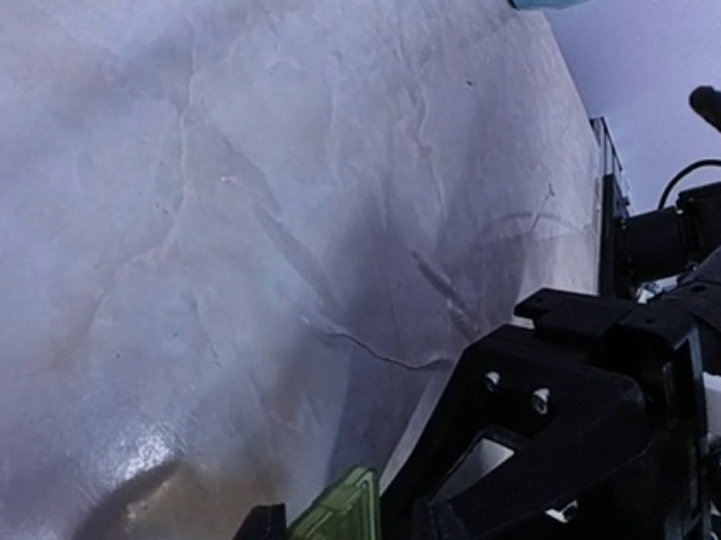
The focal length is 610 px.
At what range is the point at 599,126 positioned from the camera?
2.148 feet

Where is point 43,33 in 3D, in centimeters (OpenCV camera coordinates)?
(-6.5, -4.8, 10.6)

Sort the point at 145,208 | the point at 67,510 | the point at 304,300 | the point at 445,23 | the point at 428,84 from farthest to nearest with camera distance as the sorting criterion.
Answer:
the point at 445,23 > the point at 428,84 > the point at 304,300 > the point at 145,208 > the point at 67,510

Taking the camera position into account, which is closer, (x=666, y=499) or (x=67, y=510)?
(x=67, y=510)

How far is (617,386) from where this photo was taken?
0.444ft

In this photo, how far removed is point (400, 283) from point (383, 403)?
4.3cm

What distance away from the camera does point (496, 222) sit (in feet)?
0.95

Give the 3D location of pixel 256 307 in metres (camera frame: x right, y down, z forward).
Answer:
(-0.025, 0.009, 0.145)

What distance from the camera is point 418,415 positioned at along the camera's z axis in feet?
0.64

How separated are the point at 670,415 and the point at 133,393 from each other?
0.433 ft

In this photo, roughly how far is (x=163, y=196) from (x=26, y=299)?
0.135ft

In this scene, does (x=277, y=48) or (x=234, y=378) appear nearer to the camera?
(x=234, y=378)

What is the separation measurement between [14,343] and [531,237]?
0.29 metres

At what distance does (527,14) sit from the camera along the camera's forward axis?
0.47m

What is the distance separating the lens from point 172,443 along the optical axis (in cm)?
11.6

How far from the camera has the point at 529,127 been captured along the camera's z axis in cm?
38.0

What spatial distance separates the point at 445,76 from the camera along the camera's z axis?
0.912ft

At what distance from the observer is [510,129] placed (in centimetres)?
34.4

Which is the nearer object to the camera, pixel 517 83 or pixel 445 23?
pixel 445 23

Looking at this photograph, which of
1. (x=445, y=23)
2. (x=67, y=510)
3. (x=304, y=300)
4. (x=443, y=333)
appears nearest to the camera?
(x=67, y=510)

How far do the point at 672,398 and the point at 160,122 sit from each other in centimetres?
14.6

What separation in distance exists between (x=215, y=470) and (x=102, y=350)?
0.04 metres

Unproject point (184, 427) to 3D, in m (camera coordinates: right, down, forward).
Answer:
(-0.036, 0.033, 0.120)
